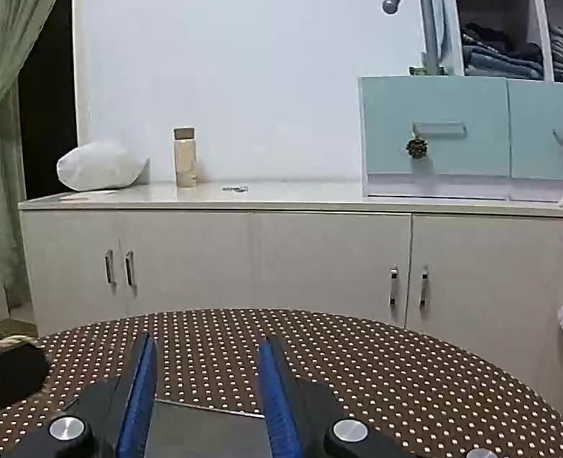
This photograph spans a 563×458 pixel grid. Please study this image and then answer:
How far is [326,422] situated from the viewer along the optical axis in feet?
0.271

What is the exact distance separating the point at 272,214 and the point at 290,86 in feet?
1.899

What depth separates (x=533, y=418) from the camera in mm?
289

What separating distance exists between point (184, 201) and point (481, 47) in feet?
2.770

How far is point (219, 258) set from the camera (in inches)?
42.88

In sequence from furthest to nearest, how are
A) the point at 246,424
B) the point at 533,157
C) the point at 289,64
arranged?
1. the point at 289,64
2. the point at 533,157
3. the point at 246,424

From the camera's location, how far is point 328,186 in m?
1.296

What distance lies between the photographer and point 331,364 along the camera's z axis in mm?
406

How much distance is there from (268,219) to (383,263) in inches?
11.25

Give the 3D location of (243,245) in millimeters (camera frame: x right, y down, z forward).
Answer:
(-91, 41, 1068)

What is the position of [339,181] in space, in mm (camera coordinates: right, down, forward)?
(187, -150, 1422)

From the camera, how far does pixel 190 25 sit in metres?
1.459

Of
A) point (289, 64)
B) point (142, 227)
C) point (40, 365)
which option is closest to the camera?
point (40, 365)

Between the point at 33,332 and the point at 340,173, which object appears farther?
the point at 33,332

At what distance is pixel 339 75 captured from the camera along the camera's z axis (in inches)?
53.85

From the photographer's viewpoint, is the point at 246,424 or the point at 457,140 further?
the point at 457,140

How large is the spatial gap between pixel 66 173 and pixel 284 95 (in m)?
0.802

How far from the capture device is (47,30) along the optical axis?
196.8 cm

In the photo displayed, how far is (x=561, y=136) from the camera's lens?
35.93 inches

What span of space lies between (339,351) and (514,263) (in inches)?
26.55

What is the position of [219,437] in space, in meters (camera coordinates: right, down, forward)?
(-0.031, 0.115, 0.225)

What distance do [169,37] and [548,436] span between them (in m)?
1.606

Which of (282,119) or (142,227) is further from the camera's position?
(282,119)
